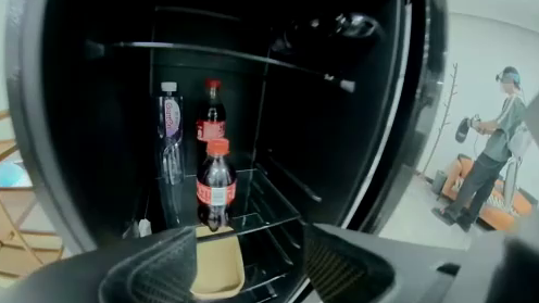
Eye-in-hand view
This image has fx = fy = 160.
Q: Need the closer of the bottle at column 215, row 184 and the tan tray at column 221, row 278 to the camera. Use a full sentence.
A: Of the bottle at column 215, row 184 and the tan tray at column 221, row 278, nearest the camera position is the bottle.
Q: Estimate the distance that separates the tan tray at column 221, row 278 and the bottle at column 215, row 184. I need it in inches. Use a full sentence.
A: The Euclidean distance from the tan tray at column 221, row 278 to the bottle at column 215, row 184 measures 9.2 inches.
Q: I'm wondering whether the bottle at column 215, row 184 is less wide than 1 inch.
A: No.
